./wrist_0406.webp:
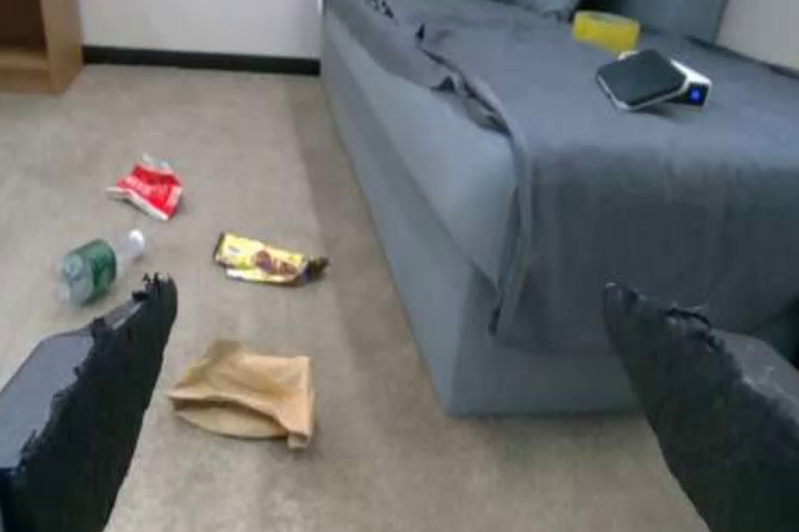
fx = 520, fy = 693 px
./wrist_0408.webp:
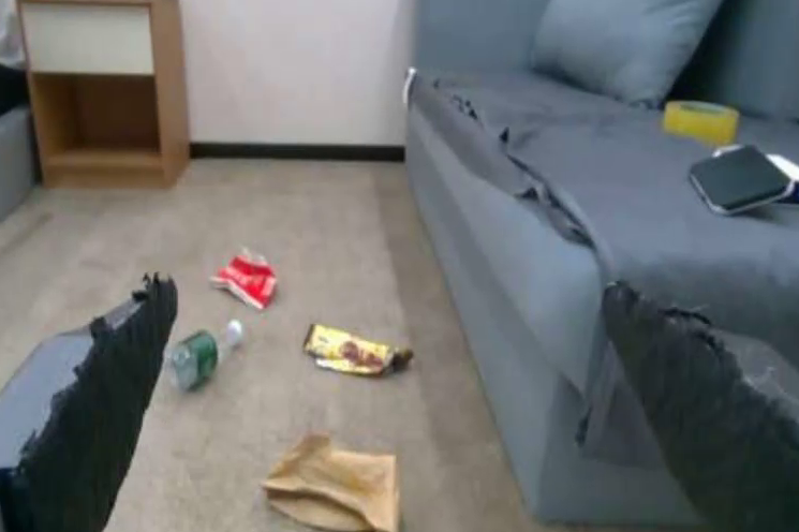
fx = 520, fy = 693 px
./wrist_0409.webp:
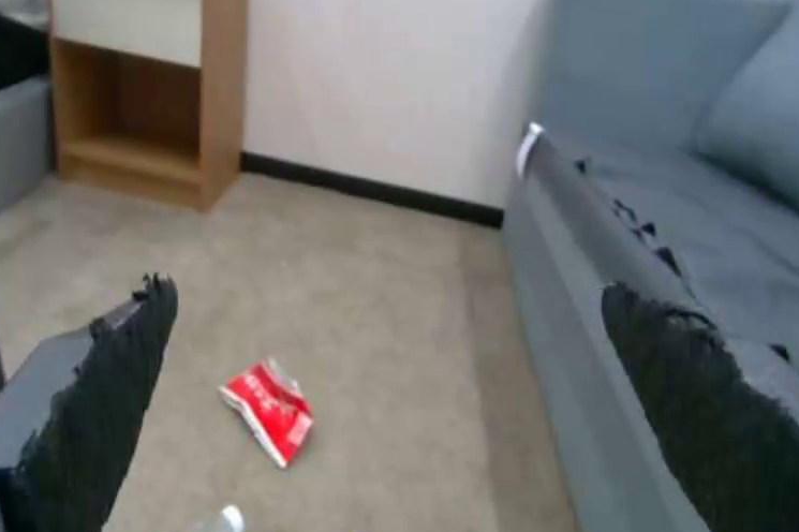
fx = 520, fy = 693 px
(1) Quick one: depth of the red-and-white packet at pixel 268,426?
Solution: about 77.2 centimetres
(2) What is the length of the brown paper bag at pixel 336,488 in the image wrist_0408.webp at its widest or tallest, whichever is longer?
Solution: about 17.6 centimetres
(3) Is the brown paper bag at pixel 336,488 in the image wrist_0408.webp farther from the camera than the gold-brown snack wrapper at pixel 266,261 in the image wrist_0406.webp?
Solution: no
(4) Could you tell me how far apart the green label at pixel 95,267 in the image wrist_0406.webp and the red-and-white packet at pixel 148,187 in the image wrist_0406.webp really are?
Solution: about 33.7 centimetres
